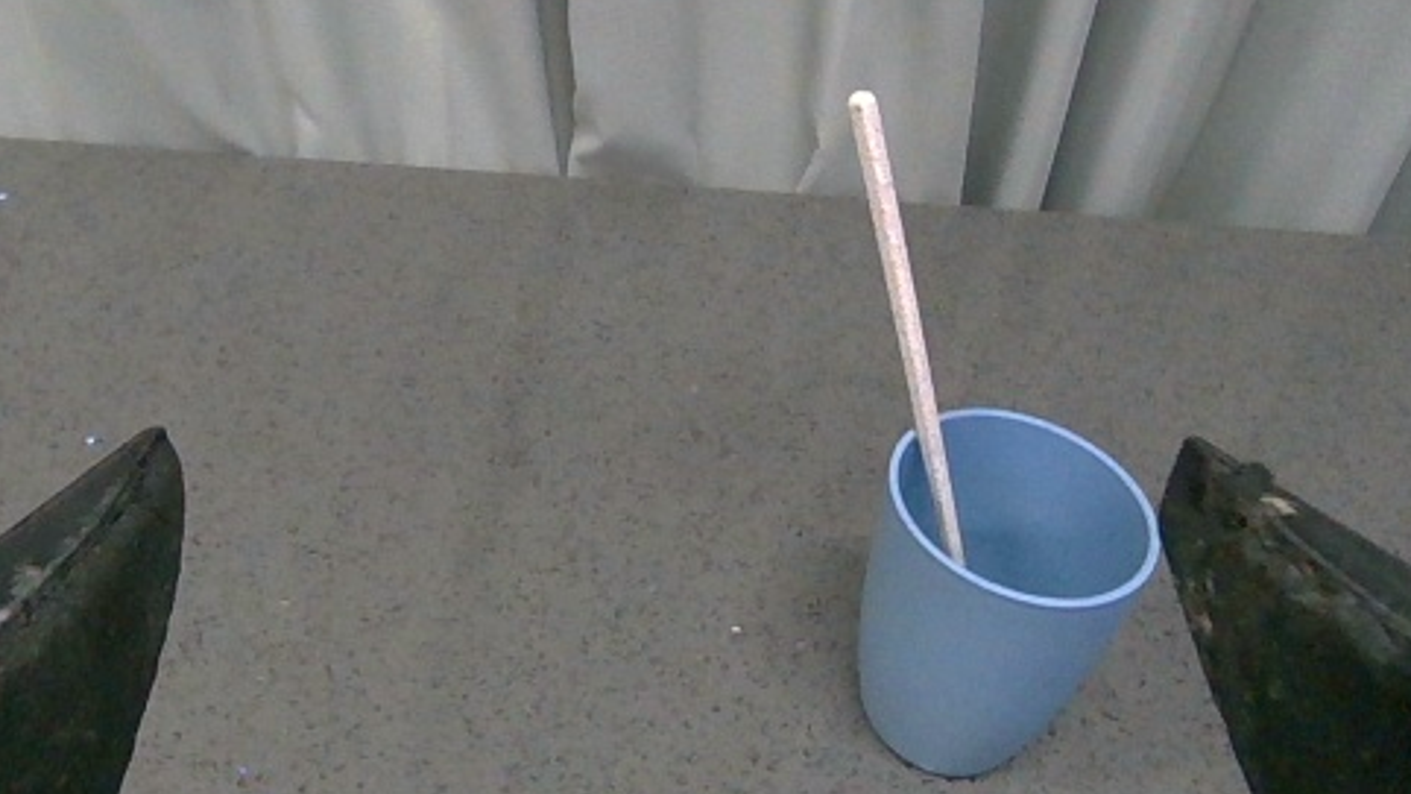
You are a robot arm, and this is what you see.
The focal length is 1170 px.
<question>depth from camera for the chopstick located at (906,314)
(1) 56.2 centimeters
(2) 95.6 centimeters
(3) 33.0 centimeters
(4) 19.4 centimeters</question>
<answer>(3) 33.0 centimeters</answer>
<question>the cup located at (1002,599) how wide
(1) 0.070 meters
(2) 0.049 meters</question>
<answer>(1) 0.070 meters</answer>
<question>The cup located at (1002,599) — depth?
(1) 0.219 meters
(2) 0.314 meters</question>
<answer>(2) 0.314 meters</answer>
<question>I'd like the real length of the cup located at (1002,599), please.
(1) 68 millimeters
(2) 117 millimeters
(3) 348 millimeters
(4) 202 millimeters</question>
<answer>(2) 117 millimeters</answer>
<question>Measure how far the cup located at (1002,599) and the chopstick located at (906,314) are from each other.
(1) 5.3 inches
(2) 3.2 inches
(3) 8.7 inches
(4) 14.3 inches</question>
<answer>(2) 3.2 inches</answer>
